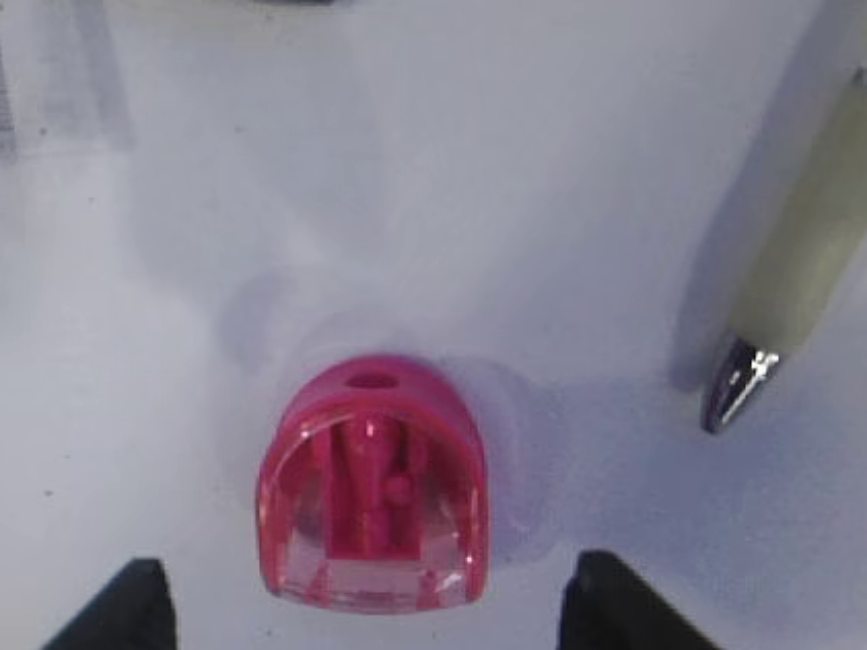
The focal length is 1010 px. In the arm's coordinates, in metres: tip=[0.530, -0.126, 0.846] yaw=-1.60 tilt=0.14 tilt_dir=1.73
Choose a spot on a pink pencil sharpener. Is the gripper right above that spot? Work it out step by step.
Pink pencil sharpener: pixel (371, 484)
Spot straight below the gripper: (387, 443)
Offset right in the picture ≈ -0.003 m
Offset up in the picture ≈ -0.008 m
Picture right, in the arm's axes = (cos(yaw), sin(yaw)) = (cos(-1.60), sin(-1.60)) = (-0.029, -1.000)
Picture up, in the arm's axes = (-sin(yaw), cos(yaw)) = (1.000, -0.029)
Move = offset right × picture right + offset up × picture up = -0.003 × (-0.029, -1.000) + (-0.008) × (1.000, -0.029) = (-0.008, 0.003) m
Goal = tip + move = (0.530, -0.126) + (-0.008, 0.003) = (0.522, -0.123) m
Length of the move = √((-0.008)² + 0.003²) = 0.009 m
Lined up (within 0.02 m)? 0.009 < 0.02, so yes
